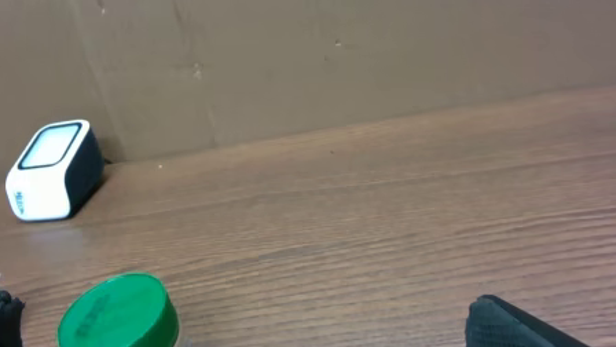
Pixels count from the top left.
Input: What depth does the camera see the spot at pixel <391, 232> at?
Output: Approx. 41.5 cm
Input: What distance is the spot at pixel <132, 186> from the camera at?
Output: Approx. 58.0 cm
Input: Depth to the spot at pixel <516, 194>, please.
Output: Approx. 43.3 cm
Input: What's the distance from my viewpoint to the spot at pixel <271, 255>?
Output: Approx. 41.0 cm
